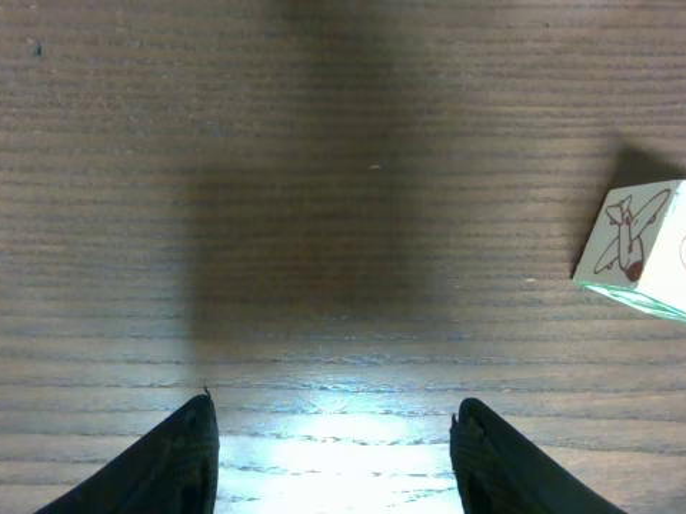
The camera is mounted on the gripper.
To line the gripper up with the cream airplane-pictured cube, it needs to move 8.5 cm to the right.
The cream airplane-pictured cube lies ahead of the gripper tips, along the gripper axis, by 3.2 cm.
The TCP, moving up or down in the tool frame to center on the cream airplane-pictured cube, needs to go 2.6 cm up.
